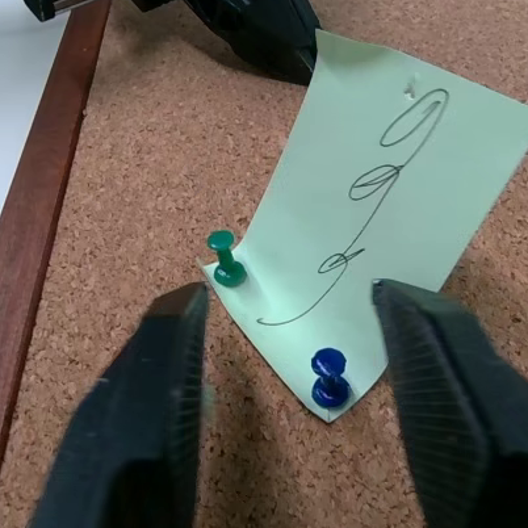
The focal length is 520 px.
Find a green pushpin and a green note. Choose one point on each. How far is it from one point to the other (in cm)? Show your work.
Green pushpin: pixel (225, 260), depth ≈ 12.6 cm
Green note: pixel (385, 218), depth ≈ 10.9 cm
Difference in the image plane ≈ 3.6 cm
Depth difference = 12.6 - 10.9 = 1.7 cm
Straight-line distance = √(difference in the image plane² + depth difference²) = √(3.6² + 1.7²) = 4.0 cm
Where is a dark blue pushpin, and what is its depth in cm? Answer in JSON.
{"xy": [327, 374], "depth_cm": 10.0}
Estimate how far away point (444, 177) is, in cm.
9.9
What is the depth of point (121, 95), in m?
0.19
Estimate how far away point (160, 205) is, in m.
0.15
